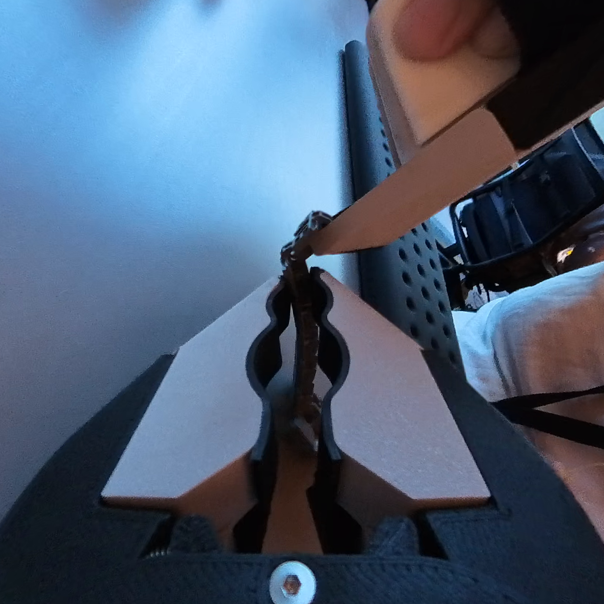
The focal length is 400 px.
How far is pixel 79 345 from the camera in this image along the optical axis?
4.76 inches

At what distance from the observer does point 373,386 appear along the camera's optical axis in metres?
0.085

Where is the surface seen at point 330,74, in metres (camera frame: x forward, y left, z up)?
(0.398, -0.029, 0.226)

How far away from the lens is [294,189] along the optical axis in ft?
0.838

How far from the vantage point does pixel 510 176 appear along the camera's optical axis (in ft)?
6.065

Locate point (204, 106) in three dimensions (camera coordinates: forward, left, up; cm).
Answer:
(22.1, 5.3, 10.8)

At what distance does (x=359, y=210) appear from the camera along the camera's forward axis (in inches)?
4.78

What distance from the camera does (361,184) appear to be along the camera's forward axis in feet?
1.030

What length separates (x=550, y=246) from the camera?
5.061 ft

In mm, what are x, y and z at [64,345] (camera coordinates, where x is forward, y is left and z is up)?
(118, 71, -13)

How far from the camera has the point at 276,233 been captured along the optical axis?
22.1 cm

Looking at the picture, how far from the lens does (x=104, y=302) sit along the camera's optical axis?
0.435 ft

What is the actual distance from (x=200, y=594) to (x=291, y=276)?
0.094m
